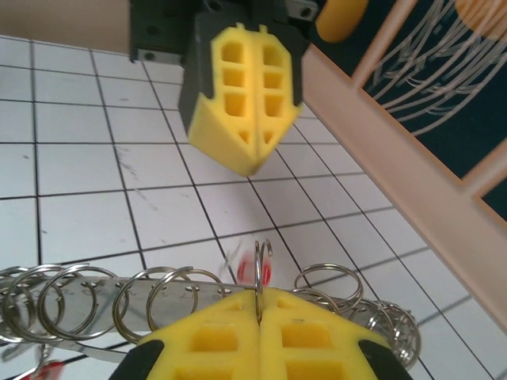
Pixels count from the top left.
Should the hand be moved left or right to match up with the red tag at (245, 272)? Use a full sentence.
The side of the gripper that the red tag at (245, 272) is on is the left.

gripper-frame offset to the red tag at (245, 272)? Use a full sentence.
The fingertips will meet the red tag at (245, 272) after a gripper-frame move of 0.012 m to the left, 0.197 m down and 0.245 m forward.

